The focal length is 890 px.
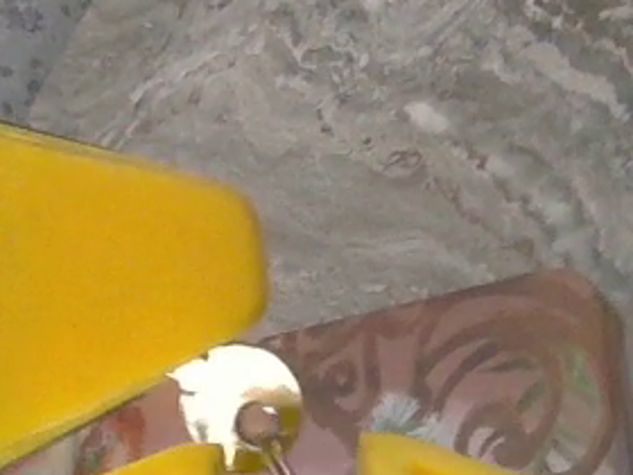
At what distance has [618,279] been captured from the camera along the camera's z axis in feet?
1.041

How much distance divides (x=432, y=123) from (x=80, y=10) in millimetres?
547

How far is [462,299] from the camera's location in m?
0.246

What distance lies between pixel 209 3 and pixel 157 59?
5.6 cm

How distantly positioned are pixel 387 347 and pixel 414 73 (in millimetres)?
222

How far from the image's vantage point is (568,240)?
1.109 ft

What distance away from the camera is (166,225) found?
0.305ft

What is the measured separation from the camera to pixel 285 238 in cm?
44.3

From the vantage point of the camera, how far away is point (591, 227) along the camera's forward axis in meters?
0.335

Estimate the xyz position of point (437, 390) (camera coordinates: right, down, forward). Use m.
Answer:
(0.031, 0.039, 0.237)

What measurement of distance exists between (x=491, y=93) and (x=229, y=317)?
1.073 feet

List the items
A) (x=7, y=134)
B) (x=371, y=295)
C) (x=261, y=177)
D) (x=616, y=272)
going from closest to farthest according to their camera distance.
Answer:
1. (x=7, y=134)
2. (x=616, y=272)
3. (x=371, y=295)
4. (x=261, y=177)

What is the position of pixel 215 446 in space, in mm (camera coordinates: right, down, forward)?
(-10, 20, 89)

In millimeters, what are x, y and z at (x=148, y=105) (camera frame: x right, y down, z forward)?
(-117, -92, 607)

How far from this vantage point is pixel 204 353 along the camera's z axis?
95mm

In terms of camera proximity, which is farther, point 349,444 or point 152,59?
point 152,59

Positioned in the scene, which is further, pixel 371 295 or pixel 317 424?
pixel 371 295

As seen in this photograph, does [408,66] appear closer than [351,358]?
No

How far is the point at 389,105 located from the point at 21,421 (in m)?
0.374

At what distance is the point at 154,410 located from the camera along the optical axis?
30.3 cm

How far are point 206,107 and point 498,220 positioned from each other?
9.90 inches

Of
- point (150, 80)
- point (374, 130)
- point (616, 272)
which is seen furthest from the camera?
point (150, 80)

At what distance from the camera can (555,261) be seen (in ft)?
1.109
